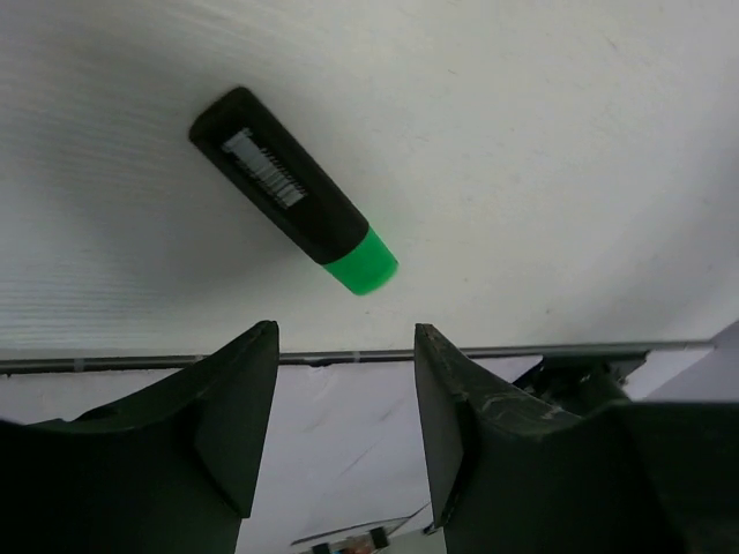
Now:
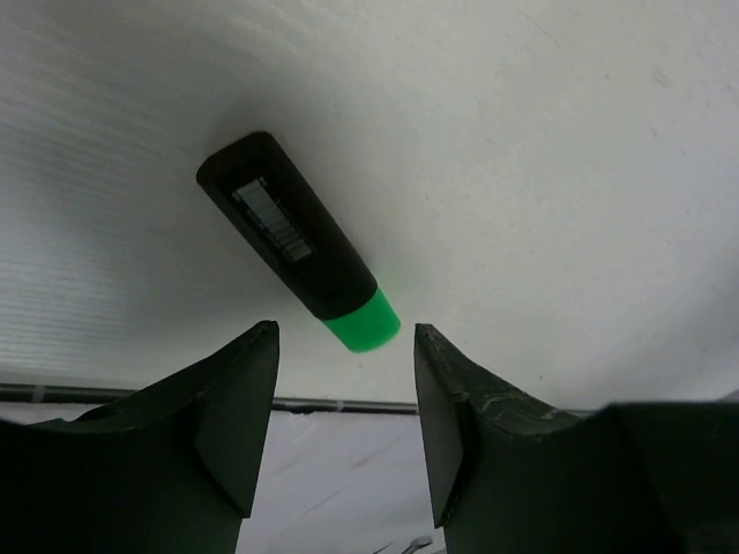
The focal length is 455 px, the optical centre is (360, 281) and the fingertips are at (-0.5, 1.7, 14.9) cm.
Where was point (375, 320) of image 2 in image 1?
[373, 260]
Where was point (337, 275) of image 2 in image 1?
[329, 216]
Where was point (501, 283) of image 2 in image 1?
[490, 215]
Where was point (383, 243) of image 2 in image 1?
[369, 185]
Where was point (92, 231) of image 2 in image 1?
[103, 202]
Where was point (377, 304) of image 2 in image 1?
[371, 244]
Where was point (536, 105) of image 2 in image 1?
[491, 30]
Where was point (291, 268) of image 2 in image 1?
[285, 213]
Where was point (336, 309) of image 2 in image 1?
[333, 252]
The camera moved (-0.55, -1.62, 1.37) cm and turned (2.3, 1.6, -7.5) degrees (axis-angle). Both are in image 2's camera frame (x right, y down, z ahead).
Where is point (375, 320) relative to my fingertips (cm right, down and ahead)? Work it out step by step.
In image 1: (373, 260)
Lens distortion: small
Corrected for the turn = (373, 260) rotated by (-2.3, -1.6, 7.5) degrees = (362, 279)
Disparity in y = 279 - 320 = -41 px
Pixels from centre = 279 - 281 = -2 px
Depth = (focal length × move down - pixels from centre × move ahead) / disparity = (455 × (-1.62) - (-2) × 1.37) / (-41) = (-737.1 - (-2.74)) / (-41) = -734.36 / (-41) = 17.9 cm
Right of the camera = (x - centre x) × depth / focal length = (375 - 360) × 17.9 / 455 = 0.6 cm
Down from the camera = (y - centre y) × depth / focal length = (320 - 281) × 17.9 / 455 = 1.5 cm
From the fingertips = (right, down, depth) - fingertips = (0.6, 1.5, 17.9) - (-0.5, 1.7, 14.9) = (1.1, -0.2, 3.0) cm
Between the fingers? no
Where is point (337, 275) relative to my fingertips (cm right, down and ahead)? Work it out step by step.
In image 1: (329, 216)
Lens distortion: small
Corrected for the turn = (329, 216) rotated by (-2.3, -1.6, 7.5) degrees = (324, 230)
Disparity in y = 230 - 275 = -45 px
Pixels from centre = 230 - 281 = -51 px
Depth = (focal length × move down - pixels from centre × move ahead) / disparity = (455 × (-1.62) - (-51) × 1.37) / (-45) = (-737.1 - (-69.87)) / (-45) = -667.23 / (-45) = 14.8 cm
Right of the camera = (x - centre x) × depth / focal length = (337 - 360) × 14.8 / 455 = -0.7 cm
Down from the camera = (y - centre y) × depth / focal length = (275 - 281) × 14.8 / 455 = -0.2 cm
From the fingertips = (right, down, depth) - fingertips = (-0.7, -0.2, 14.8) - (-0.5, 1.7, 14.9) = (-0.2, -1.9, -0.1) cm
Between the fingers? maybe
